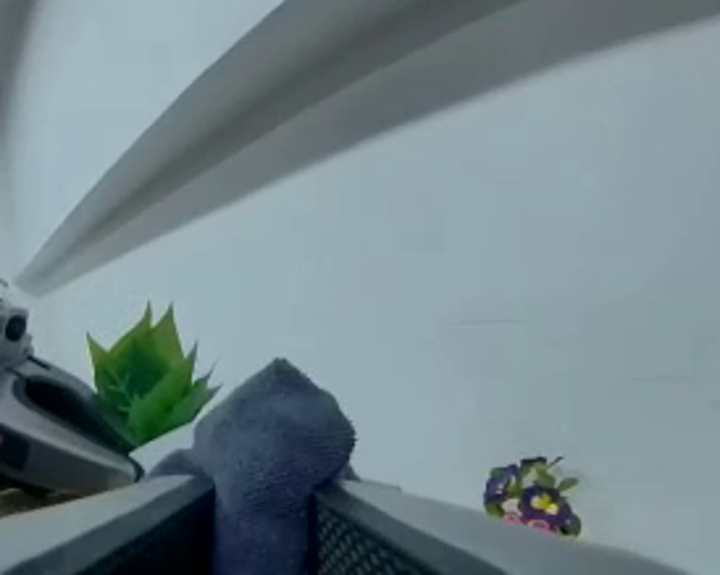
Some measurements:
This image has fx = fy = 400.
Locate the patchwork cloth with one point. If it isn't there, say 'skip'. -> skip
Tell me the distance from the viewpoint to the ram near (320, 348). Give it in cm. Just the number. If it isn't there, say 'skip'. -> skip
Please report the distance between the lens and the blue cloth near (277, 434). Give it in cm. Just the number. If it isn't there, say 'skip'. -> 9.5
